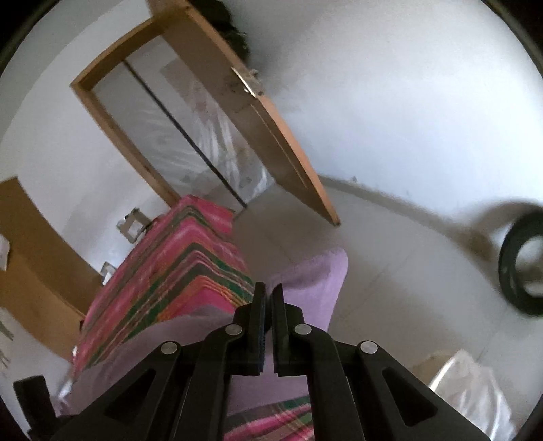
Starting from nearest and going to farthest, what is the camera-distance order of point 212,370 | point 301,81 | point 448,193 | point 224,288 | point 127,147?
1. point 212,370
2. point 224,288
3. point 448,193
4. point 301,81
5. point 127,147

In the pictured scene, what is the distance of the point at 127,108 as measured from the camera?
4.144 ft

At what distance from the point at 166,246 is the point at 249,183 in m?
1.667

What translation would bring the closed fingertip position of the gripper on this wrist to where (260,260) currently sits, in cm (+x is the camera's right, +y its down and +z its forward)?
(-7.2, 14.7, 127.4)

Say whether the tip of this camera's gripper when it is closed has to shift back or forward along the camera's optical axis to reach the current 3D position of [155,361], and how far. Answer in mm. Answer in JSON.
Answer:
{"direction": "back", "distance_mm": 75}

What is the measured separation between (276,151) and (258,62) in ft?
1.983

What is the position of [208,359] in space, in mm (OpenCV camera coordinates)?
(-21, 42, 59)

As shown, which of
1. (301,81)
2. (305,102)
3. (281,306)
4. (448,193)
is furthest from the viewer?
(305,102)

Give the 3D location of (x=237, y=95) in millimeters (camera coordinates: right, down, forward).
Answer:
(-182, -757, 968)

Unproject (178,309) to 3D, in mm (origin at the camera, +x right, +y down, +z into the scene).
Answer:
(-131, 109, 264)

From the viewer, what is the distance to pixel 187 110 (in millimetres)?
1531

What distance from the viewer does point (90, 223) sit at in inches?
49.48

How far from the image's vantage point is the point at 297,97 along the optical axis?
1008 millimetres

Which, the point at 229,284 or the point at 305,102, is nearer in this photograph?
the point at 229,284

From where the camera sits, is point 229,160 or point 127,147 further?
point 229,160

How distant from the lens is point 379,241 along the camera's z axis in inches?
37.66

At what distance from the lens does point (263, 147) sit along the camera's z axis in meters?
1.425

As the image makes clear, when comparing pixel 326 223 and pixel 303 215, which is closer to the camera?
pixel 326 223

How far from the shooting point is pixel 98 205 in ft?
4.082

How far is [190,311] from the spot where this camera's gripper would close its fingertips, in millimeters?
171

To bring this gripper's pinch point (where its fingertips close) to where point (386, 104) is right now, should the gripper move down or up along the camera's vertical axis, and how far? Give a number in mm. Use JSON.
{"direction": "up", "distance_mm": 519}

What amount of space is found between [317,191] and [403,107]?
625 mm

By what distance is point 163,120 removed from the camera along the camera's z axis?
147.4cm

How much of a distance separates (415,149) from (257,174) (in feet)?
5.238

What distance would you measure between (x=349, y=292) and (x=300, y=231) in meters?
0.590

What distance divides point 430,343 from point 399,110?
0.858 meters

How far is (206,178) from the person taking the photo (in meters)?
1.859
